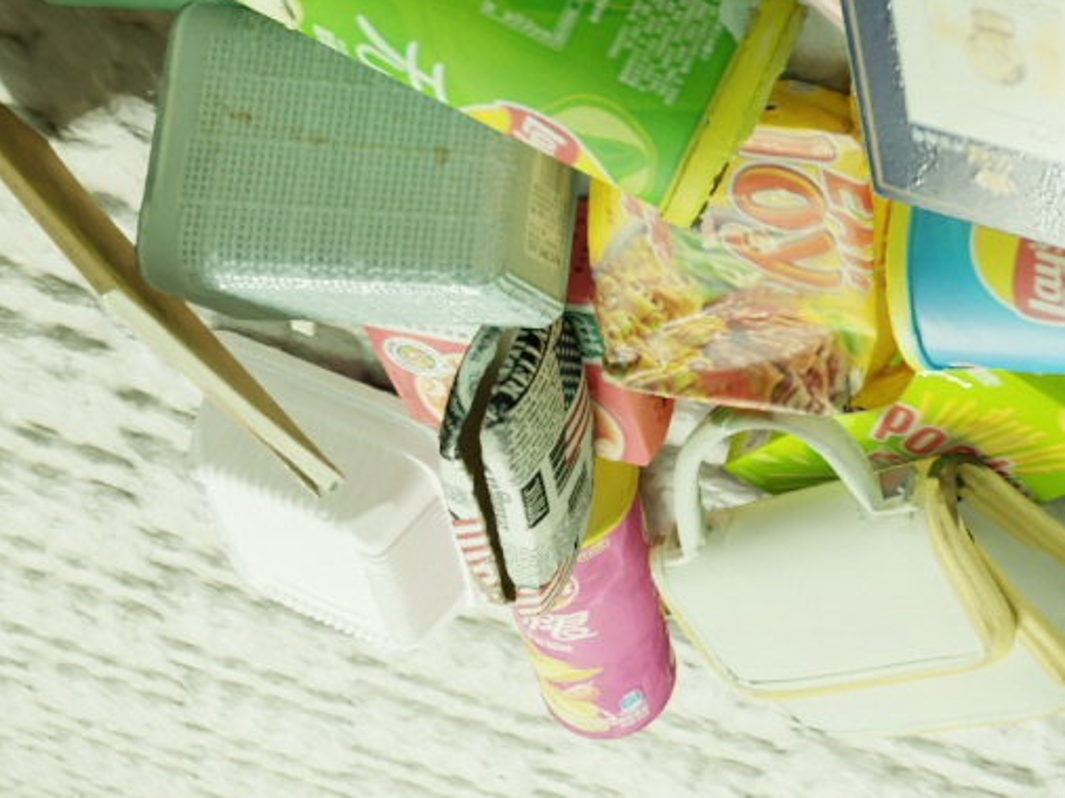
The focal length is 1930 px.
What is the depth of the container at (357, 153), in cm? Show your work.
Edges: (150, 147), (575, 214)
True size across the view ≈ 13.4 cm
Apparent size = sqrt((575 - 150)^2 + (214 - 147)^2) = 430 px
Depth = focal length * true size / apparent size = 1930 * 13.4 / 430 = 60.1 cm
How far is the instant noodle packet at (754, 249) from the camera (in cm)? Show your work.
Edges: (785, 79), (787, 412)
True size across the view ≈ 10.5 cm
Apparent size = sqrt((787 - 785)^2 + (412 - 79)^2) = 333 px
Depth = focal length * true size / apparent size = 1930 * 10.5 / 333 = 60.9 cm
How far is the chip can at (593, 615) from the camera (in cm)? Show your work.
Edges: (596, 461), (646, 726)
True size across the view ≈ 12.1 cm
Apparent size = sqrt((646 - 596)^2 + (726 - 461)^2) = 270 px
Depth = focal length * true size / apparent size = 1930 * 12.1 / 270 = 86.5 cm
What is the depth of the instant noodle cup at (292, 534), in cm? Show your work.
Edges: (190, 459), (466, 573)
True size across the view ≈ 13.6 cm
Apparent size = sqrt((466 - 190)^2 + (573 - 459)^2) = 299 px
Depth = focal length * true size / apparent size = 1930 * 13.6 / 299 = 87.8 cm
